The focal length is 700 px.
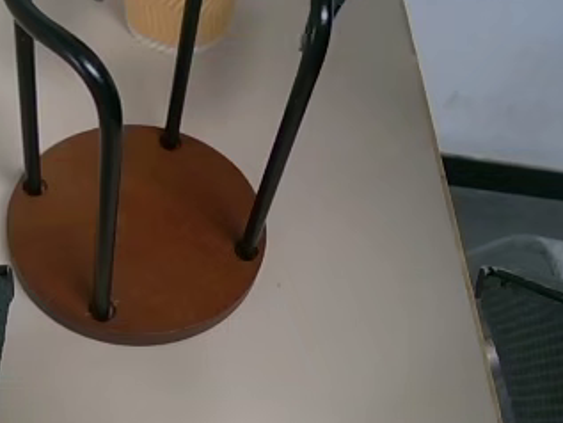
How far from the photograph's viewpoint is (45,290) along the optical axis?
247 mm

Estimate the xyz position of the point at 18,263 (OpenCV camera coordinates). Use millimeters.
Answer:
(-98, 20, 250)

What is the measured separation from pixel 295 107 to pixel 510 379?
0.131m

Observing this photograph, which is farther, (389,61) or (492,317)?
(389,61)

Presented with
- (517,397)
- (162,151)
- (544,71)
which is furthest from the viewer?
(544,71)

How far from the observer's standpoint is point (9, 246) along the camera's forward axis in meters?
0.252

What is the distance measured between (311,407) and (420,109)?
0.168m

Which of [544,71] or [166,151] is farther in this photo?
[544,71]

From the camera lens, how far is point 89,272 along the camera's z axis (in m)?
0.255

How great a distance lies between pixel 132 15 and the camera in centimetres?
33.0

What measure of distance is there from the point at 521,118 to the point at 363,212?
32.66 inches

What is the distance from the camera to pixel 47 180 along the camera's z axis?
27.2 centimetres

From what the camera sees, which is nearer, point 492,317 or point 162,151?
point 492,317

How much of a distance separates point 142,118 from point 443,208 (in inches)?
5.60

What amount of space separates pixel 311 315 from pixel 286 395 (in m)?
0.036

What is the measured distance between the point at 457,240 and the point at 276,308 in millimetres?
94

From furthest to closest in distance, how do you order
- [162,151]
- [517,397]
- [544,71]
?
1. [544,71]
2. [162,151]
3. [517,397]

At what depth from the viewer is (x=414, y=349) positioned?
11.24 inches

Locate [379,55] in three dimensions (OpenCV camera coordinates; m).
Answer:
(0.049, -0.080, 0.376)

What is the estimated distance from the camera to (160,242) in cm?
27.4

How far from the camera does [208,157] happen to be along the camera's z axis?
30.6 centimetres

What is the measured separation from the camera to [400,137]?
348 millimetres

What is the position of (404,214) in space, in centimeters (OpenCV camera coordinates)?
(5.3, 0.1, 32.2)
